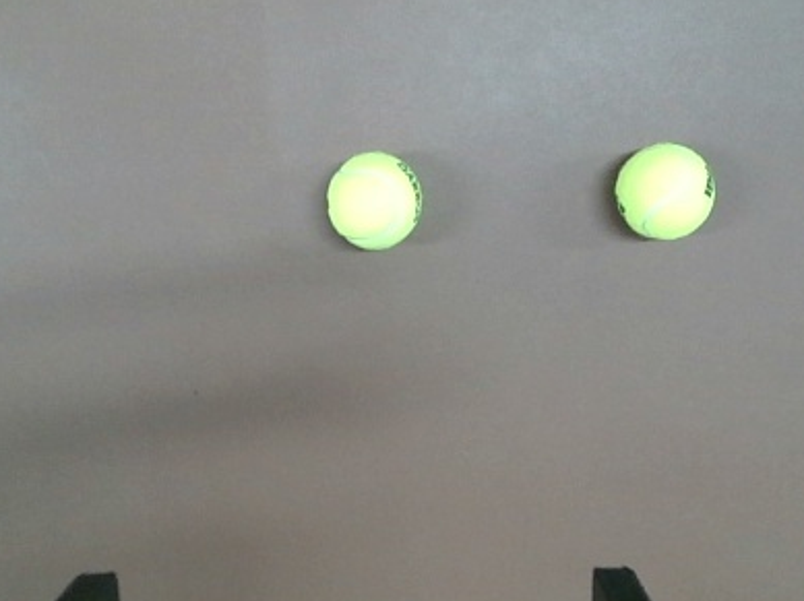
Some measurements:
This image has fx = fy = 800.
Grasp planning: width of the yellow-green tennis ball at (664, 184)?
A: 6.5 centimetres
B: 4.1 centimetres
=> A
